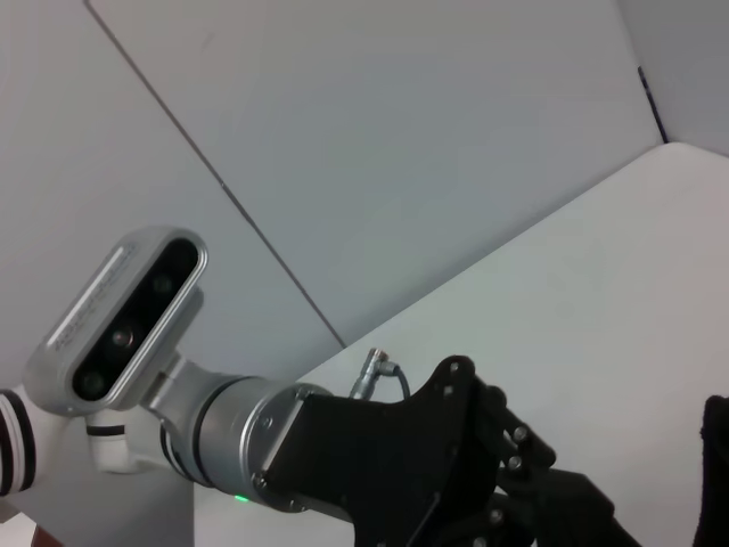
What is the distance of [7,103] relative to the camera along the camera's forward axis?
58.3cm

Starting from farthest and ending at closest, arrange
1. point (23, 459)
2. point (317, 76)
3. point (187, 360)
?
1. point (317, 76)
2. point (23, 459)
3. point (187, 360)

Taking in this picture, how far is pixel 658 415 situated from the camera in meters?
0.467

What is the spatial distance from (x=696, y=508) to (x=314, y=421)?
9.89 inches

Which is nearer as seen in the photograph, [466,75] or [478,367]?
[478,367]

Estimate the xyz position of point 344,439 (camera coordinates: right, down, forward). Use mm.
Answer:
(-11, 64, 270)

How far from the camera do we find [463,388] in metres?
0.244

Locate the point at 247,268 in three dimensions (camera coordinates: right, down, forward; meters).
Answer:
(-0.126, -0.007, 0.695)

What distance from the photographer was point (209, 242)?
0.673m

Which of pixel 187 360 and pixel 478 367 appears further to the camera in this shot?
pixel 478 367

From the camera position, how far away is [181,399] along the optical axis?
327 mm

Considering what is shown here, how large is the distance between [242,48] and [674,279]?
0.416m

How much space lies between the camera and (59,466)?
0.737 m

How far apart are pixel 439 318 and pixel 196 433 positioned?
394mm

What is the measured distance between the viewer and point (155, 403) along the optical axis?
0.320 meters

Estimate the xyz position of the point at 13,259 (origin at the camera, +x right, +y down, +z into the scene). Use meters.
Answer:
(-0.328, -0.014, 0.636)

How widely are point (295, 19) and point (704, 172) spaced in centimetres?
40.6

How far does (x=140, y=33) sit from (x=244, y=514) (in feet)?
1.376

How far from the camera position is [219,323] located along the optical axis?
0.711 metres

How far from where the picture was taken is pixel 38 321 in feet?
2.182

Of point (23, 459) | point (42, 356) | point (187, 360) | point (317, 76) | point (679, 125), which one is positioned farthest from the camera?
point (679, 125)

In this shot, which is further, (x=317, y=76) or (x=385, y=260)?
(x=385, y=260)

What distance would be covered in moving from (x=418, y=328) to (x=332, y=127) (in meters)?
0.215
